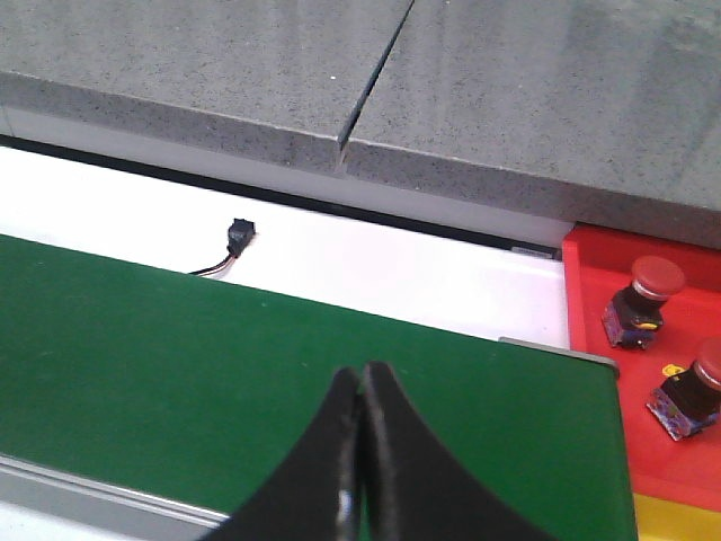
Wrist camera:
Measured sideways from the fingers, the position of the red button at column 659, row 275 is 22 cm right.
The green conveyor belt lies roughly 25 cm from the fingertips.
Taken left-right from the claw, the red tray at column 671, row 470 is located 21 cm right.
Depth-wise, along the approach, the red button at column 659, row 275 lies in front of the fingers by 29 cm.
The up/down move of the end effector in its own frame that lines it up with the red tray is 20 cm down.
